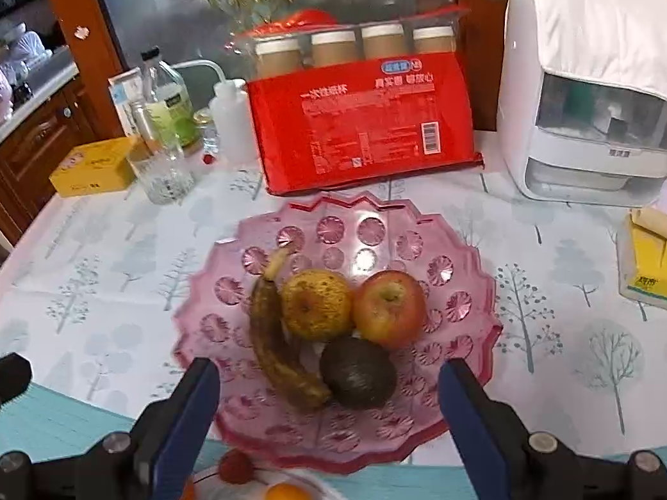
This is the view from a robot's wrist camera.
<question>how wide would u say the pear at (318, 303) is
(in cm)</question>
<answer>6.3cm</answer>
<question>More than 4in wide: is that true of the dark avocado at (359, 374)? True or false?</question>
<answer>false</answer>
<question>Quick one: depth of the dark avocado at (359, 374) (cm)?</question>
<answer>28.6cm</answer>
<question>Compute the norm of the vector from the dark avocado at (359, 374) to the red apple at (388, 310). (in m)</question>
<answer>0.058m</answer>
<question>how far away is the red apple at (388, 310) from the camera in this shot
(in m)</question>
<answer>0.311m</answer>
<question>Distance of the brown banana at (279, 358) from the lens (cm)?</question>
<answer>32.0cm</answer>
